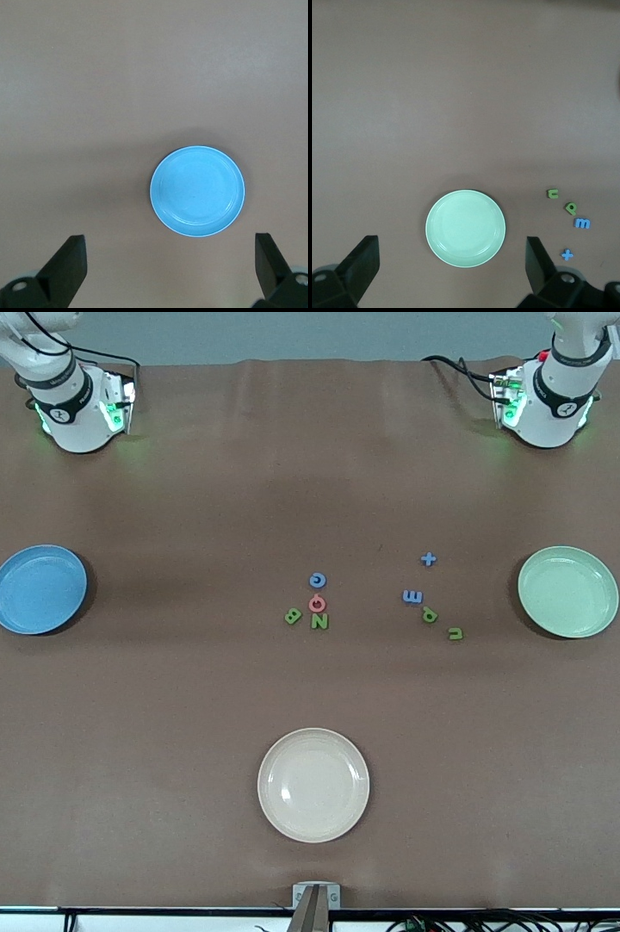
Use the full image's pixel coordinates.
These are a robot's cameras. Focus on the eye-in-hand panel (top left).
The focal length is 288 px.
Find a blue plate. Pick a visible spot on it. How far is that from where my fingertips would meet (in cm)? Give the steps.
Where the fingertips would meet: pixel (170, 239), depth ≈ 16.4 cm
Blue plate: pixel (197, 191), depth ≈ 61.8 cm
Ahead = object depth - fingertip depth = 61.8 - 16.4 = 45.4 cm
Right of the fingertips ≈ 2.9 cm
Down from the fingertips ≈ 6.3 cm
Distance = √(ahead² + right² + down²) = √(45.4² + 2.9² + 6.3²) = 45.9 cm
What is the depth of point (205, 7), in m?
0.571
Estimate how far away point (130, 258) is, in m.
0.643
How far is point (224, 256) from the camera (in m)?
0.641
